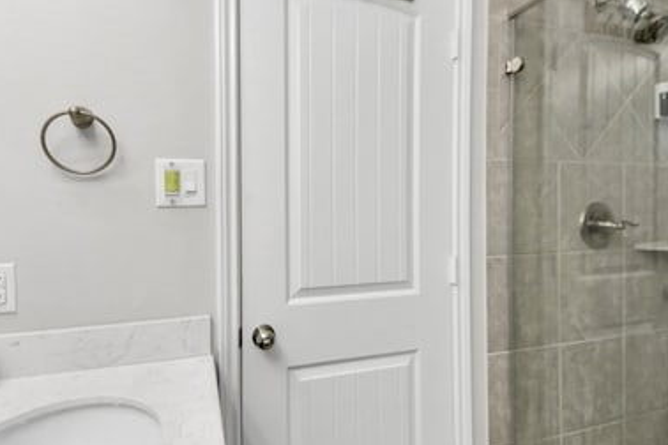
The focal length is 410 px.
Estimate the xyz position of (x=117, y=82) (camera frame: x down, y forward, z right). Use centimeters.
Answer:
(-36, 104, -55)

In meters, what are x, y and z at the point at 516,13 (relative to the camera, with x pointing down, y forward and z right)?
(-0.73, 1.41, 0.64)

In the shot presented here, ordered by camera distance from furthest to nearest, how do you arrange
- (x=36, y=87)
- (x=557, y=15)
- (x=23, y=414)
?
(x=557, y=15) > (x=36, y=87) > (x=23, y=414)

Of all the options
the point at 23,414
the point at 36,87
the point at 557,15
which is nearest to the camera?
the point at 23,414

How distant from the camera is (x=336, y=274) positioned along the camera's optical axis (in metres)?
1.25

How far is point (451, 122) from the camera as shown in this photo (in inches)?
53.8

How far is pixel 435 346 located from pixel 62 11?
1423 millimetres

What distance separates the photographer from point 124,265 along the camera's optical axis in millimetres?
1073

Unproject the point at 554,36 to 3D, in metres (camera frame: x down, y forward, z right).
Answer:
(-0.63, 1.38, 0.74)

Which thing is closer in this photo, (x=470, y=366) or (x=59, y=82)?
(x=59, y=82)

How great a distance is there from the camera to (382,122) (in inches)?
50.3

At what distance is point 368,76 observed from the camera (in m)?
1.25

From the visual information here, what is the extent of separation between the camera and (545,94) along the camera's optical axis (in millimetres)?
1404

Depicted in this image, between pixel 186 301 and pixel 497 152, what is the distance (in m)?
1.11

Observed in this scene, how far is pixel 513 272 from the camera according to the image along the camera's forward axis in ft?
4.85

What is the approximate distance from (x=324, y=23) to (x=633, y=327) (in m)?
1.45

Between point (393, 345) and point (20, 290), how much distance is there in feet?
3.37

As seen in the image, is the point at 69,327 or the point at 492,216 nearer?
the point at 69,327

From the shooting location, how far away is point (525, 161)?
4.76 ft

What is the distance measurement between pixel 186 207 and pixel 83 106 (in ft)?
1.15

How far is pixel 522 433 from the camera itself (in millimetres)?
1487

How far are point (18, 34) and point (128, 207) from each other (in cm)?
48

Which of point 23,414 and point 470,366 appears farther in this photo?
point 470,366
